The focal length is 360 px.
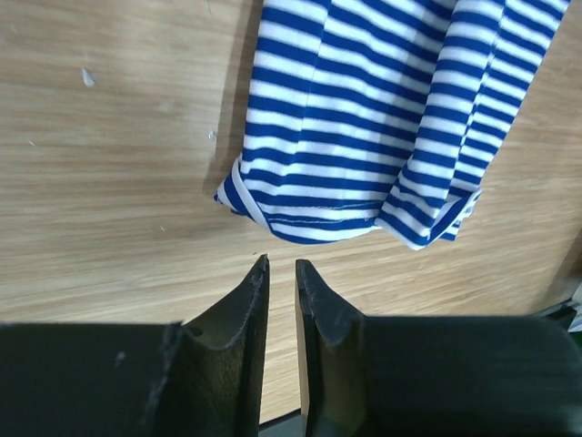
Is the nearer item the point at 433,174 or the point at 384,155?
the point at 433,174

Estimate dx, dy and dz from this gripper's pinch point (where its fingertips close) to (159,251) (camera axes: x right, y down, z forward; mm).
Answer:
(-53, -5, 2)

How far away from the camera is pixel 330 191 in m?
0.161

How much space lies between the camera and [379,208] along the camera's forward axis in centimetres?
18.6

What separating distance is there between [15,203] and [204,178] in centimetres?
6.4

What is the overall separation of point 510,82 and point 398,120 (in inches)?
3.04

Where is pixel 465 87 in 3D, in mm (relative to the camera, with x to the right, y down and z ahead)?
(74, -56, 151)

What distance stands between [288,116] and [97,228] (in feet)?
0.277

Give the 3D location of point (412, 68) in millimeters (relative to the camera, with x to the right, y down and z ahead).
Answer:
(58, -73, 171)

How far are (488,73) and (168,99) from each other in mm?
170

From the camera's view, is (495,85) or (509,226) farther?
(509,226)

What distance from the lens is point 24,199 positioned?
118mm

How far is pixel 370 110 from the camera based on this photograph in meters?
0.168

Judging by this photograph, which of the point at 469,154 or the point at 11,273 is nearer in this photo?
the point at 11,273

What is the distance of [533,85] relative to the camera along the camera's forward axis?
23.2cm

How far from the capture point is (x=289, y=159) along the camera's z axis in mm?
147

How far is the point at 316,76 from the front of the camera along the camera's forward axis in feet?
0.476

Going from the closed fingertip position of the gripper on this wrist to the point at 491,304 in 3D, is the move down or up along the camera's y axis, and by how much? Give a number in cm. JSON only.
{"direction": "down", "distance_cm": 6.5}

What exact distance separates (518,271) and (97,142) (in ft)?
1.237

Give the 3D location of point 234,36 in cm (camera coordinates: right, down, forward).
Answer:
(-2.1, -6.7, 12.9)

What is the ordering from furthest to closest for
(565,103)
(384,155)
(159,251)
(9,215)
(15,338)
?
(565,103) → (384,155) → (159,251) → (9,215) → (15,338)

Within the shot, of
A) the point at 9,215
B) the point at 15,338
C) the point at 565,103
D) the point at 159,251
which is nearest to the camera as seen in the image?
the point at 15,338

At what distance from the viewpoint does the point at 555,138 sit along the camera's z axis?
0.274m

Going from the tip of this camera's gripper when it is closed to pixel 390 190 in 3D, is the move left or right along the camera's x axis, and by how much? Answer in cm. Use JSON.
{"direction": "right", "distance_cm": 5.6}

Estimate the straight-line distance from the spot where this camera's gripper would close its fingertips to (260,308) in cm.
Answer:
5.7

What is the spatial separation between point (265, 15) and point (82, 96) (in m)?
0.067

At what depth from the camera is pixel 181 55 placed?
0.405ft
